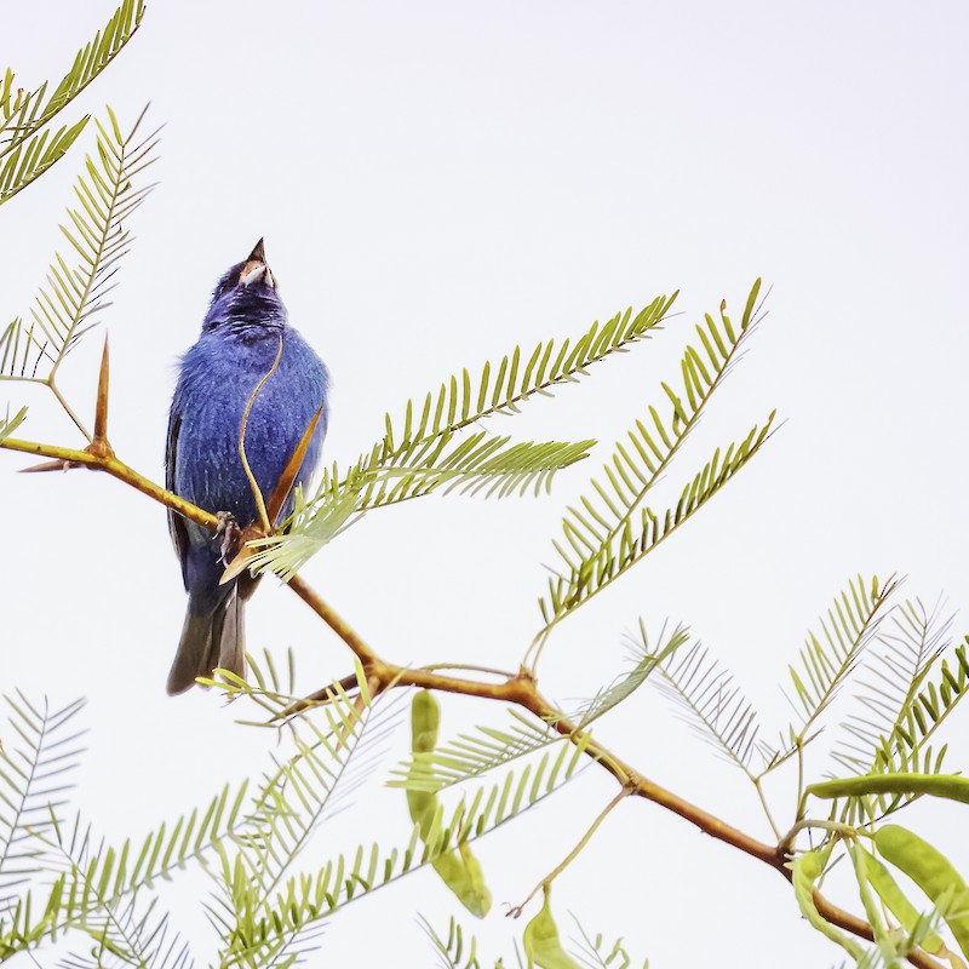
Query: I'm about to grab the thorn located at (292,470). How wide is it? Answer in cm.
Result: 0.4 cm
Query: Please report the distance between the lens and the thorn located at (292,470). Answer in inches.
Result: 22.1 in
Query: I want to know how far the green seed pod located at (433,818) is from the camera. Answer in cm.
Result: 54.5 cm
